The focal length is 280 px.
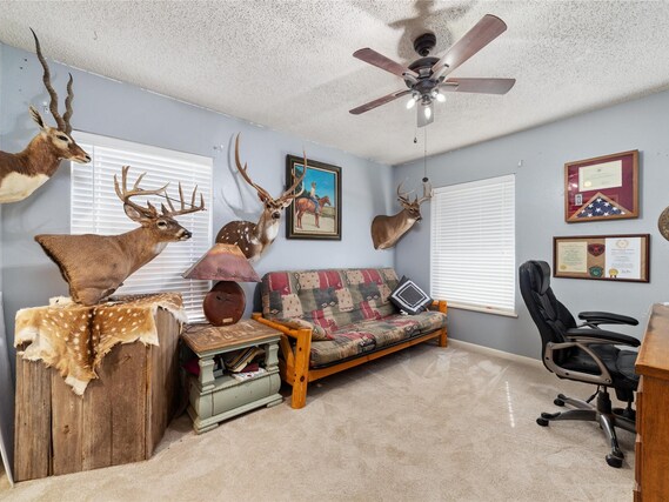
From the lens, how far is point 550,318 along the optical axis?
1.94m

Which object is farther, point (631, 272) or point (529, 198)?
point (529, 198)

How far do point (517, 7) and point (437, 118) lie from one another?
1.29m

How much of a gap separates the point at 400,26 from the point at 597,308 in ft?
9.83

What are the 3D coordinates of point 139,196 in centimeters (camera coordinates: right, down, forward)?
(-157, -44, 236)

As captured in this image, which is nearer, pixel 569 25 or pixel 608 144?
pixel 569 25

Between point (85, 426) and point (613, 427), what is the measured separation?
3.15 metres

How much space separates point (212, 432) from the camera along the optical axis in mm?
1964

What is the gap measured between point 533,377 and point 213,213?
3.46 meters

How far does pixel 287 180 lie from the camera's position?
10.5ft

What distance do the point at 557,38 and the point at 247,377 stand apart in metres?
3.11

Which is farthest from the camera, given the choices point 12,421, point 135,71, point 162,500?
point 135,71

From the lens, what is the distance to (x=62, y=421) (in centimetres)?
161

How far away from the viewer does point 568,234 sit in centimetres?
274

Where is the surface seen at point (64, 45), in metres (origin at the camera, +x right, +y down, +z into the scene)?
(-1.74, -1.33, 1.91)

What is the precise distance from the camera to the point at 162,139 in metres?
2.47

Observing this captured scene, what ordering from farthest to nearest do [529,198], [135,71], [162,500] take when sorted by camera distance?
1. [529,198]
2. [135,71]
3. [162,500]

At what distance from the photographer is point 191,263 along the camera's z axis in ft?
8.55

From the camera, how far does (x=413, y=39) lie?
1744 mm

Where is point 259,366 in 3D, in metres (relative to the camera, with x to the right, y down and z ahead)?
(-0.60, 0.94, 2.32)

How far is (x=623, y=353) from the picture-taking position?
1.92 m

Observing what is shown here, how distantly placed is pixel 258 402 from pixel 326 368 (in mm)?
577
